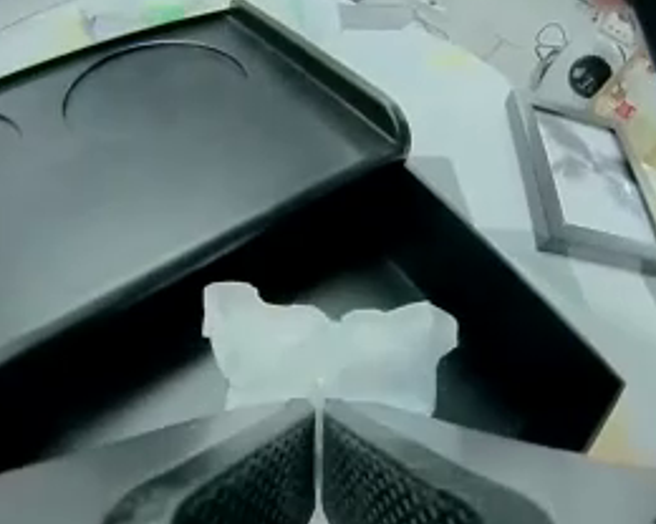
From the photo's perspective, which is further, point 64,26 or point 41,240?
point 64,26

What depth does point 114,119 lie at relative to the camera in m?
0.134

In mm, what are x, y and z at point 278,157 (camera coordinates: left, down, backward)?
(18, -39, -137)

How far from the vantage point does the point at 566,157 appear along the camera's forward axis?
0.819 feet

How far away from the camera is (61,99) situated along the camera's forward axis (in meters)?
0.135

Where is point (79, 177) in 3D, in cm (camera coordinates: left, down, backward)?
(9.0, -2.9, -12.0)

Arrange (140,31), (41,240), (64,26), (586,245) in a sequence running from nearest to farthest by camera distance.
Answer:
(41,240), (140,31), (586,245), (64,26)

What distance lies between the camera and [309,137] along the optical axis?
0.143 meters

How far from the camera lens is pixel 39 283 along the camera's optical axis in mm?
100

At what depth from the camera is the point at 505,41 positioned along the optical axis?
1.945 meters

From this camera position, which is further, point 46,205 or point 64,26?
point 64,26

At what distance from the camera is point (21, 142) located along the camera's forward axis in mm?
122

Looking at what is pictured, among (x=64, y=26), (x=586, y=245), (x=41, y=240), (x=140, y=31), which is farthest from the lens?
(x=64, y=26)

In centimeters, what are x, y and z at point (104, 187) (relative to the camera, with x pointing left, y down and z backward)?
(7.8, -2.5, -12.0)

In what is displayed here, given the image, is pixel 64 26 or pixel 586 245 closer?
pixel 586 245

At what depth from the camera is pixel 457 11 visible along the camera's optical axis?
2118mm

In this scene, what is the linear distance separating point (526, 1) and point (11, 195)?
361.8 centimetres

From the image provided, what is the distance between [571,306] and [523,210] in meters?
0.066

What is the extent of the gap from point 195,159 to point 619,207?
0.270 metres

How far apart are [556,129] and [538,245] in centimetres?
12.4

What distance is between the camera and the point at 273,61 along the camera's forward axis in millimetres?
164

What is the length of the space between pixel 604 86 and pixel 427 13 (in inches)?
51.51

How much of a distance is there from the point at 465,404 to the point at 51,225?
176 mm
